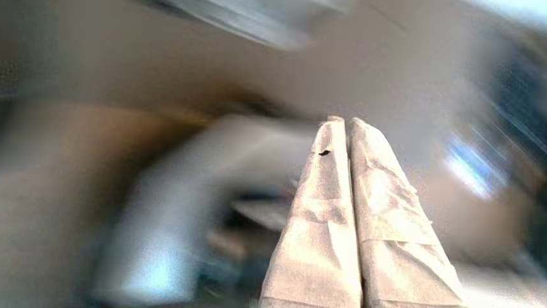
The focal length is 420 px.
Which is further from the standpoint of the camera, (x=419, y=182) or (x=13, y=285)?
(x=419, y=182)

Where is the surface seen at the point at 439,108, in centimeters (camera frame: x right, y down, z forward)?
(47.9, -13.0, 117.1)

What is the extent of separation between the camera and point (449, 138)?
48.77 inches

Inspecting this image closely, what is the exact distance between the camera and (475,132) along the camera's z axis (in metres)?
1.273

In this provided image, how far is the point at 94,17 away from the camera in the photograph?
2.329 ft

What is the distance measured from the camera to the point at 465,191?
1356 millimetres

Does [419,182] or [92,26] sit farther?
[419,182]

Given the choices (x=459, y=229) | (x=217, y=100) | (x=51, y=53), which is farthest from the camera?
(x=459, y=229)

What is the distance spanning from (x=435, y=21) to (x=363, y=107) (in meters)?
0.298

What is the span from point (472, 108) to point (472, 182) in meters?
0.264

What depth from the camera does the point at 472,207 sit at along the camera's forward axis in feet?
4.650

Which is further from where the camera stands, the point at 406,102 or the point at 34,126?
the point at 406,102

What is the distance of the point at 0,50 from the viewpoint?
0.653 meters

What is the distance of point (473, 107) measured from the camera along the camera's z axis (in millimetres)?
1237

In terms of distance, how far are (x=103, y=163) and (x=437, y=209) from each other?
1.008 metres

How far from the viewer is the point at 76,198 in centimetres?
77.6

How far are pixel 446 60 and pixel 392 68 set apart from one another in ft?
0.656

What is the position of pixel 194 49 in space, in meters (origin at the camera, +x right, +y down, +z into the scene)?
(-0.149, -0.197, 0.803)

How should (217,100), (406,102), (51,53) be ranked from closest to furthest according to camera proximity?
(51,53)
(217,100)
(406,102)

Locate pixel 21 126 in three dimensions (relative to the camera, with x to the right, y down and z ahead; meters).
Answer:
(-0.401, -0.044, 0.697)

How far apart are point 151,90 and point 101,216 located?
0.255m

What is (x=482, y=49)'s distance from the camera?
1.165 m

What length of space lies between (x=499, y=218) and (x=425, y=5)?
3.048 ft
